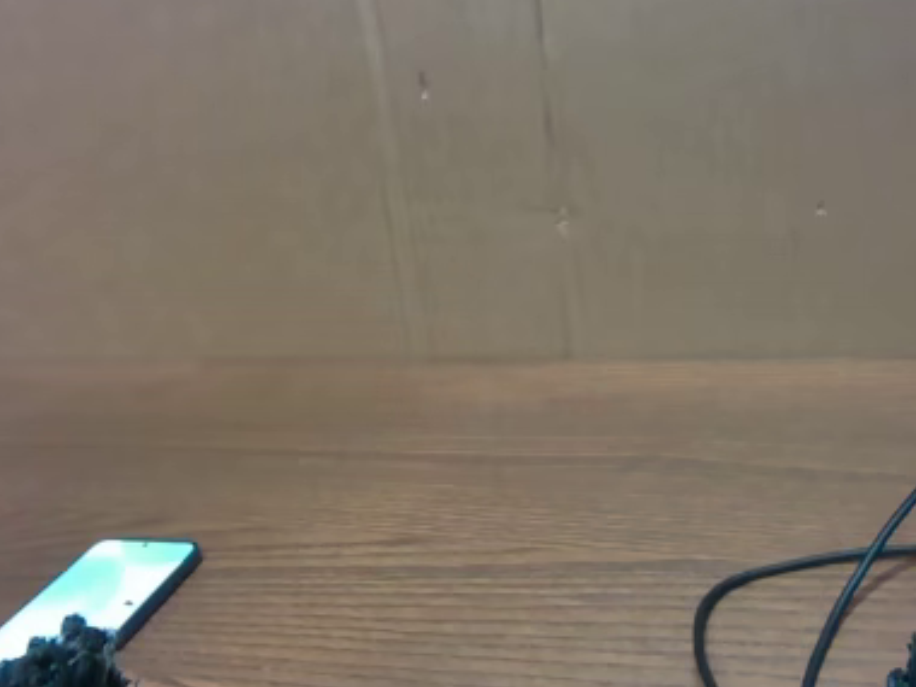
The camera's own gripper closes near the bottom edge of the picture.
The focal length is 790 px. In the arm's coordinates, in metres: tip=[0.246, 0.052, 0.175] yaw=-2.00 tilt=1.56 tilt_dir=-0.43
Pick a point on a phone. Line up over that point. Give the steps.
Phone: pixel (114, 584)
Spot straight below the gripper: below the image
Gap right in the image ~ -0.251 m
Gap up in the image ~ 0.270 m
Image right, in the arm's axes = (cos(yaw), sin(yaw)) = (cos(-2.00), sin(-2.00)) = (-0.416, -0.909)
Image up, in the arm's axes = (-sin(yaw), cos(yaw)) = (0.909, -0.416)
Move = gap right * image right + gap up * image up = -0.251 * (-0.416, -0.909) + 0.270 * (0.909, -0.416) = (0.350, 0.116) m
Goal = tip + move = (0.246, 0.052) + (0.350, 0.116) = (0.596, 0.168) m
Distance to move = sqrt(0.350**2 + 0.116**2) = 0.369 m
Lined up before the move (within 0.02 m)? 0.369 >= 0.02, so no
